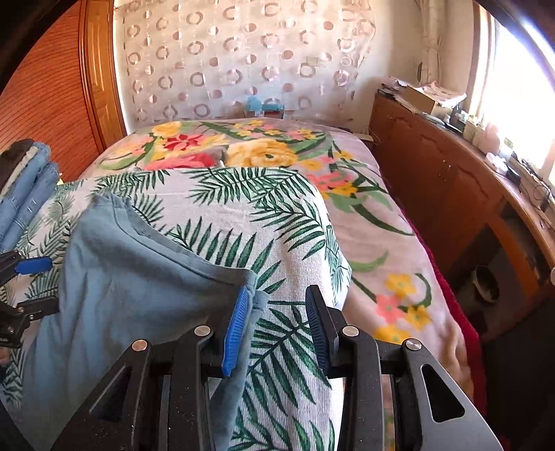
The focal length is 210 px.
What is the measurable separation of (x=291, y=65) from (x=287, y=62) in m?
0.05

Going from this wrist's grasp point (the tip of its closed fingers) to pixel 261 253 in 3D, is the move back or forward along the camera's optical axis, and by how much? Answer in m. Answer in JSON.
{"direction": "forward", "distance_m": 0.058}

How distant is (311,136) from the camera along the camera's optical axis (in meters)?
1.00

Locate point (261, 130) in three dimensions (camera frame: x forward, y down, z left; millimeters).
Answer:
(1023, -551, 81)

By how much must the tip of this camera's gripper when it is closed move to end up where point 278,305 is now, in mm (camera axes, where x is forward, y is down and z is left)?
(24, 14, 0)

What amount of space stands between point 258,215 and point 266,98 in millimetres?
1797

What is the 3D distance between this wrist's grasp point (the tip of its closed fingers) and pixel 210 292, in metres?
0.06

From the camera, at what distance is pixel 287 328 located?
0.14 m

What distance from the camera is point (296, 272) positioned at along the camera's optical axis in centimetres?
17.3

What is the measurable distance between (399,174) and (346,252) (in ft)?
3.79

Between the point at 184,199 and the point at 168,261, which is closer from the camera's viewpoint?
the point at 168,261

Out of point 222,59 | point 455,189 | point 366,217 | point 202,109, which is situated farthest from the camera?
point 202,109

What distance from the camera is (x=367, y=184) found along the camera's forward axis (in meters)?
0.72

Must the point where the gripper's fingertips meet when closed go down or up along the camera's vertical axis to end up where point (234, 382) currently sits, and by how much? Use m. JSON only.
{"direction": "down", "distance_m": 0.051}

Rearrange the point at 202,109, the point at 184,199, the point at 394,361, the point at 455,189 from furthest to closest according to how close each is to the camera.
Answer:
the point at 202,109
the point at 455,189
the point at 184,199
the point at 394,361

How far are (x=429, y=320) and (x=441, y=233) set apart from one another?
0.79 meters

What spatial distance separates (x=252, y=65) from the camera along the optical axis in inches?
53.51

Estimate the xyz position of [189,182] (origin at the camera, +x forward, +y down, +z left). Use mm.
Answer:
(257, -71, 113)

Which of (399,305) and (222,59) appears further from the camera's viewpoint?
(222,59)

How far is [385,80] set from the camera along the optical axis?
4.413 ft

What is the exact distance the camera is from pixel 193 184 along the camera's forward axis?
25.3cm

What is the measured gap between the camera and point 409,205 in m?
1.22

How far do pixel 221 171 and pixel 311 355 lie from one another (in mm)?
242

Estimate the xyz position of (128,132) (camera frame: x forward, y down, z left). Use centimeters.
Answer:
(167.3, -110.5, 156.3)

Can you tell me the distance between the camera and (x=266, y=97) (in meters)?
1.57

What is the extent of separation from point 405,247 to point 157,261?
0.60 meters

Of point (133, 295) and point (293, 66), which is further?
point (293, 66)
